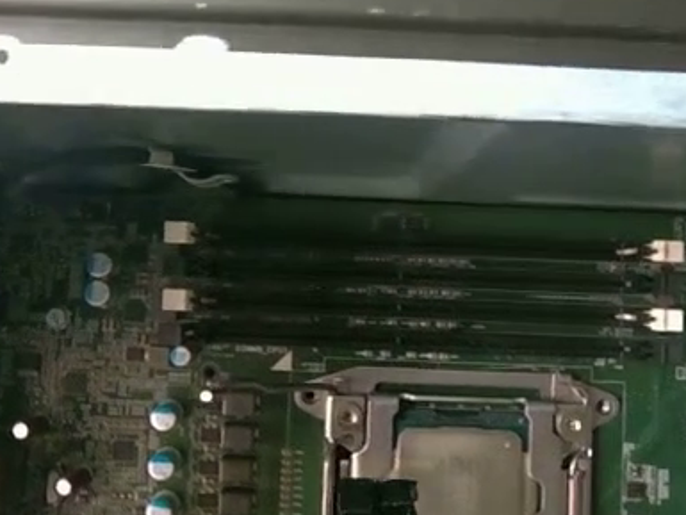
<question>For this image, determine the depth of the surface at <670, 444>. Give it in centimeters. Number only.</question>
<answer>22.8</answer>
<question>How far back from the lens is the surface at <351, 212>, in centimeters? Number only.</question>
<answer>22.8</answer>
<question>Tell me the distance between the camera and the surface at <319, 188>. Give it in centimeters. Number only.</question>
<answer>21.6</answer>
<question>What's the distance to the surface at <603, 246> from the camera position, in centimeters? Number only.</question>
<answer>22.7</answer>
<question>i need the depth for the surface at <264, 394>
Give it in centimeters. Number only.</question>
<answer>22.6</answer>
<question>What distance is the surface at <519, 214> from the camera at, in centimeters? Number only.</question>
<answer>22.8</answer>
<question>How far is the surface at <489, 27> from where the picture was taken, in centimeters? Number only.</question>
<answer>8.0</answer>
